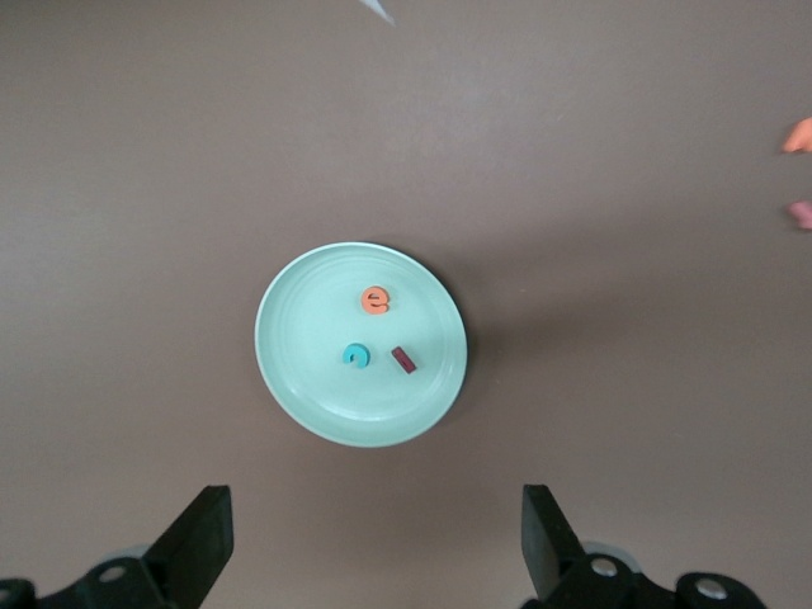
### left or right of the gripper, the green plate at (x=311, y=316)?
left

### Let me know the depth of the green plate at (x=311, y=316). Measure in millimeters.
468 mm

### Teleop check: in the wrist view, should I jog up or down to line up with the green plate at (x=311, y=316), and how far? Measure in millimeters.
up 29 mm

